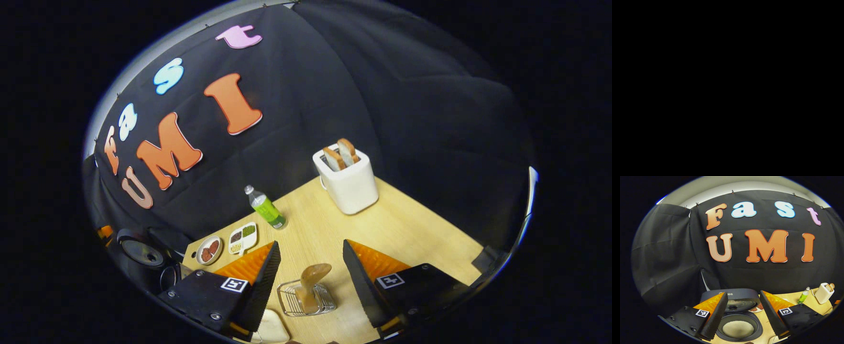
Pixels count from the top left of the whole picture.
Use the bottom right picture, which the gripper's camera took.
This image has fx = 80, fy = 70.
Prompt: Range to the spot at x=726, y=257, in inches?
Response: The camera is 29.1 inches from the spot at x=726, y=257.

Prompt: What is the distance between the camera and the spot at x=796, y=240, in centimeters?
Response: Its depth is about 42.1 centimeters.

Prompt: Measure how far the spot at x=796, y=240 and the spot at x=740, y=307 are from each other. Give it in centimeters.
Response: About 67.4 centimeters apart.

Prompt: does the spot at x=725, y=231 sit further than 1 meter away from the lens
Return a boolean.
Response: False

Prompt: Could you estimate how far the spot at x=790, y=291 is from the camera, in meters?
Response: That's 0.518 meters.

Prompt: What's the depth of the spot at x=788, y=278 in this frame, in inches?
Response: It's about 20.2 inches away.

